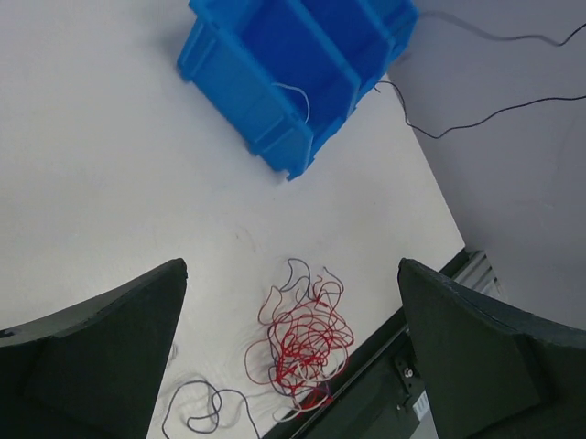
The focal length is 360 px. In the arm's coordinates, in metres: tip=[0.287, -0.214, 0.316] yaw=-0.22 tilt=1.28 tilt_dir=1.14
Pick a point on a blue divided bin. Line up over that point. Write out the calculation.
Blue divided bin: at (231, 70)
Where the gripper would land: (137, 315)
Gap right in the picture ≈ 0.052 m
Gap up in the picture ≈ 0.287 m
Picture right, in the arm's axes = (cos(yaw), sin(yaw)) = (cos(-0.22), sin(-0.22)) = (0.976, -0.218)
Picture up, in the arm's axes = (-sin(yaw), cos(yaw)) = (0.218, 0.976)
Move = gap right × picture right + gap up × picture up = 0.052 × (0.976, -0.218) + 0.287 × (0.218, 0.976) = (0.113, 0.269) m
Target = tip + move = (0.287, -0.214) + (0.113, 0.269) = (0.400, 0.055) m
Length of the move = √(0.113² + 0.269²) = 0.292 m
Already lined up (within 0.02 m)? 0.292 ≥ 0.02, so no
